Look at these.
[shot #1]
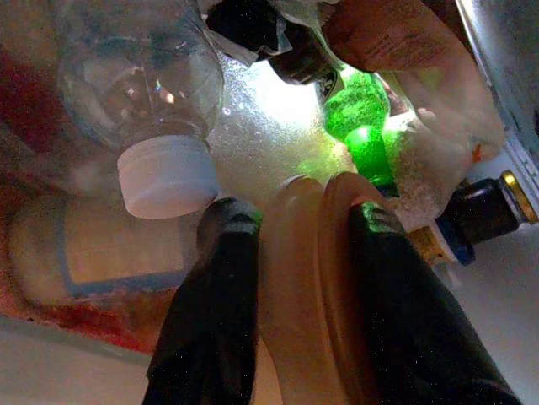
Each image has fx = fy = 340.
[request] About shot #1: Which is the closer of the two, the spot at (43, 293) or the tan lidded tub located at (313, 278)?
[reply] the tan lidded tub located at (313, 278)
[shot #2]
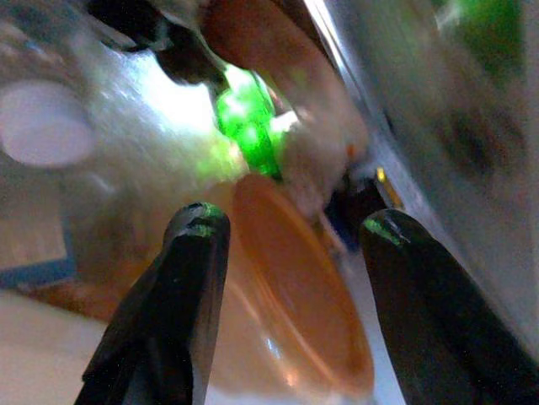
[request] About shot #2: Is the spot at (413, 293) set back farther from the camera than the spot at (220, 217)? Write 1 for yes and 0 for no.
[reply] 0
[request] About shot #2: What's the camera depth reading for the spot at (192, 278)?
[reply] 66 millimeters
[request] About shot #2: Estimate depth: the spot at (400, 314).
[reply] 77 millimeters
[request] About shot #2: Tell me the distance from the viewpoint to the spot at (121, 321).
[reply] 62 millimeters
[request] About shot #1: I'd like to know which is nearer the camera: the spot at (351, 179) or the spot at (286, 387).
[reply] the spot at (286, 387)
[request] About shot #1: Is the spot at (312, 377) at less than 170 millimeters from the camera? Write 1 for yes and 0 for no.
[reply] 1
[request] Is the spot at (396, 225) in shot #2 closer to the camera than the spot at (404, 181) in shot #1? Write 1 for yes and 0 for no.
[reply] 1
